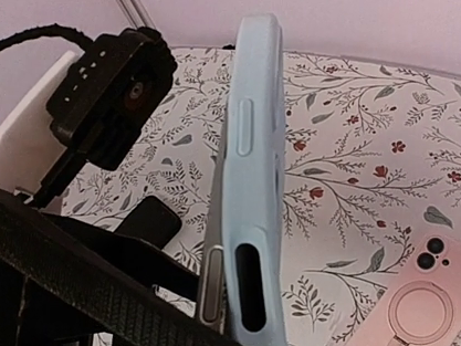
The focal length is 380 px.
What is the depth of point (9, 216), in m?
0.064
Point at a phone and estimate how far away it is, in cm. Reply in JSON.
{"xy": [407, 334], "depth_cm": 29.1}
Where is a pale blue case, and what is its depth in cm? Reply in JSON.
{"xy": [252, 194], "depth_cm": 8.2}
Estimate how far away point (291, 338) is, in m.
0.331
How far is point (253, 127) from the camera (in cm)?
8.8
